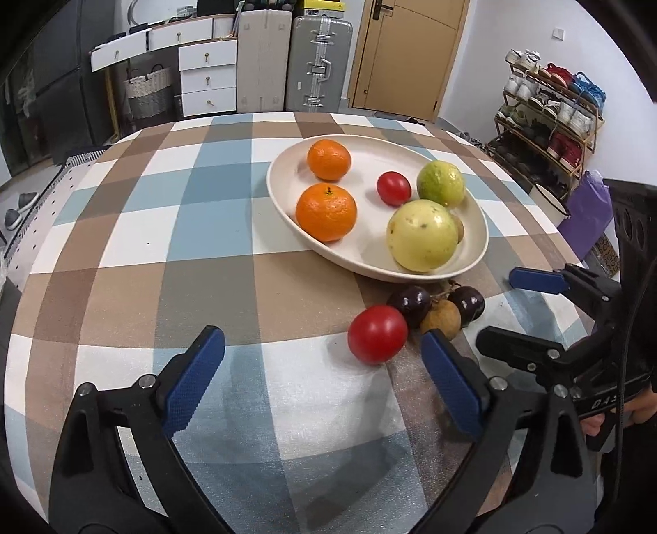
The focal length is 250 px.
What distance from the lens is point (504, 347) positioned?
0.138 m

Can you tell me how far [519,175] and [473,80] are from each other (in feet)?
4.150

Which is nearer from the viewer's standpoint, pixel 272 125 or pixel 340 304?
pixel 340 304

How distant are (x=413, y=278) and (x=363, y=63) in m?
2.468

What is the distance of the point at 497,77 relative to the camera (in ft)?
4.635

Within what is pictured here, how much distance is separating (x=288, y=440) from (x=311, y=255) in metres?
0.145

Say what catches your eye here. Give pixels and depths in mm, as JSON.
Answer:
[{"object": "loose tomato", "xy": [377, 333], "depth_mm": 139}, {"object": "brown longan", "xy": [441, 320], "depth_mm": 154}, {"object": "cream oval plate", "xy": [472, 262], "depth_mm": 192}, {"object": "round table", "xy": [205, 213], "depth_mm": 230}]

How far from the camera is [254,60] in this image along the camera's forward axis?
1253mm

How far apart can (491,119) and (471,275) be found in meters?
2.391

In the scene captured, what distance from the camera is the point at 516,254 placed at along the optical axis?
25.8 cm

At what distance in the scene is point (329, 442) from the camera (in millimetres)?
121

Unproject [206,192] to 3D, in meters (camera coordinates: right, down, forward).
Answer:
(-0.127, -0.072, 0.252)

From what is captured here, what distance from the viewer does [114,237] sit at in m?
0.193

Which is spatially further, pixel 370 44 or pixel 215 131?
pixel 370 44

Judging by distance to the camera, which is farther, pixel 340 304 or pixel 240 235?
pixel 240 235

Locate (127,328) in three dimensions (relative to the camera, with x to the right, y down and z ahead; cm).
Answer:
(-14.6, 5.3, 14.3)

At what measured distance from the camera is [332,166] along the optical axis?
0.259m

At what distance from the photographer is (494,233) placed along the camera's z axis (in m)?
0.278
